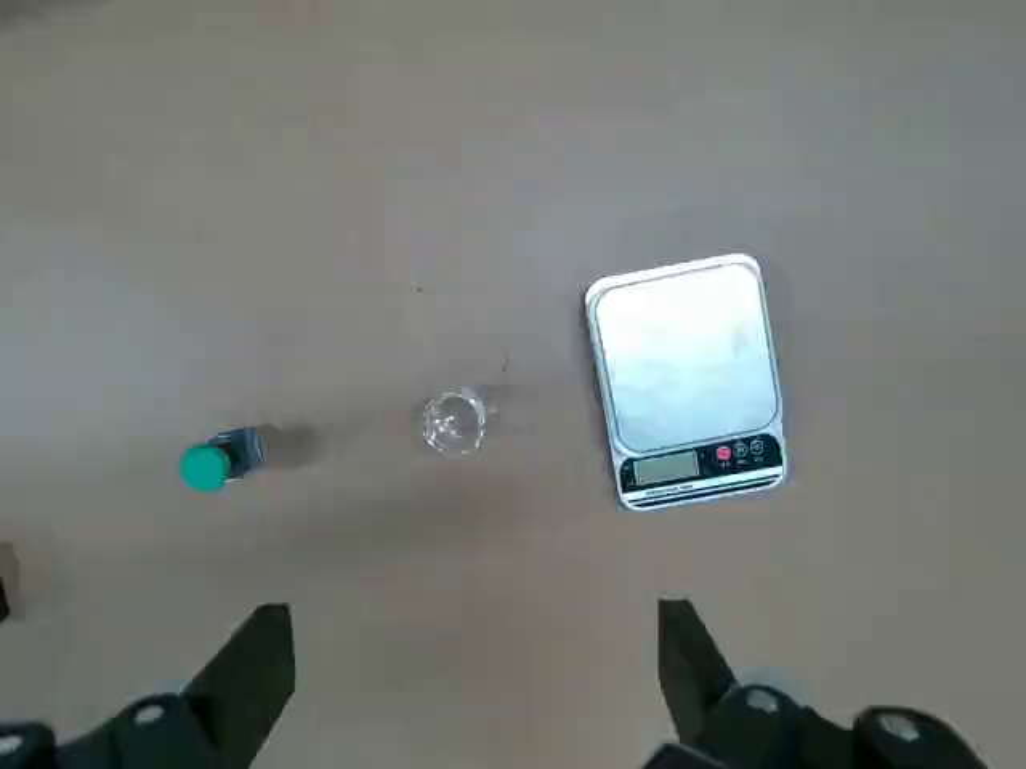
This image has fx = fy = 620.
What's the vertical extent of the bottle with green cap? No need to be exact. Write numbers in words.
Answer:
seventy-four millimetres
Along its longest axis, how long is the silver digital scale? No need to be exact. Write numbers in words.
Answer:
two hundred three millimetres
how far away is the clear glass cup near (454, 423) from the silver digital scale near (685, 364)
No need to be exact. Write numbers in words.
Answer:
two hundred five millimetres
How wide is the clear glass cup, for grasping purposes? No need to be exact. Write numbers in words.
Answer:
fifty-eight millimetres
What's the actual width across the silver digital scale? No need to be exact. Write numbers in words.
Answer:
one hundred forty-five millimetres
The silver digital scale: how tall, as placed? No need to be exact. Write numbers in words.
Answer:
thirty-two millimetres
